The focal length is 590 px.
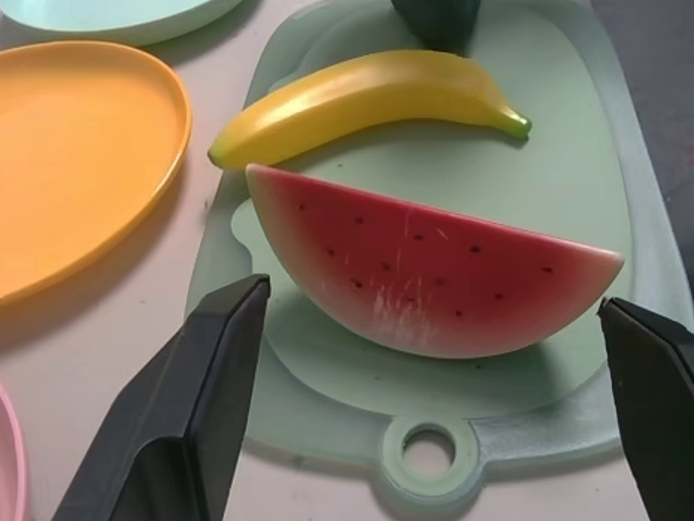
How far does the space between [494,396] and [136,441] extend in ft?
0.492

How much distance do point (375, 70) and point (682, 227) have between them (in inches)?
13.20

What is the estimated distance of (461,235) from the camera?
0.180m

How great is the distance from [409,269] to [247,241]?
94 mm

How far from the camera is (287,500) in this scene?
0.647ft

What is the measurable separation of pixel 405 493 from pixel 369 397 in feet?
0.117

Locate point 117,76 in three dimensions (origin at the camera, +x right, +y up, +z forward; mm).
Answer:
(-129, 104, 343)

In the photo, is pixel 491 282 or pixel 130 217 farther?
pixel 130 217

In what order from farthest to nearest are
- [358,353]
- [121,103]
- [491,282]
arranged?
1. [121,103]
2. [358,353]
3. [491,282]

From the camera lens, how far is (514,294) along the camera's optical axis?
0.184 metres

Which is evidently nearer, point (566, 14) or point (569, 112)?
point (569, 112)

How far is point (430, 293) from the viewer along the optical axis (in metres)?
0.195

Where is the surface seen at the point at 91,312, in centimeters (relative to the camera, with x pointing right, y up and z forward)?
(-10.8, -2.2, 25.5)

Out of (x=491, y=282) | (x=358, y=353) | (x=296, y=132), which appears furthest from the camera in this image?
(x=296, y=132)

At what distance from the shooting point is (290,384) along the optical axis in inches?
8.55

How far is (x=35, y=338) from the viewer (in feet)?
0.823

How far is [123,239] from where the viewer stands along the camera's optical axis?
0.911 ft

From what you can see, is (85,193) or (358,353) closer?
(358,353)

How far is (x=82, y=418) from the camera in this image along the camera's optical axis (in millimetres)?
225

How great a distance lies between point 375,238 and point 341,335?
0.050 m

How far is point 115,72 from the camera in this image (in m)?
0.343

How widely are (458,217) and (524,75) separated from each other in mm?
165

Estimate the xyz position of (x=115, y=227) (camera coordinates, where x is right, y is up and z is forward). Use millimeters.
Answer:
(-96, 14, 251)
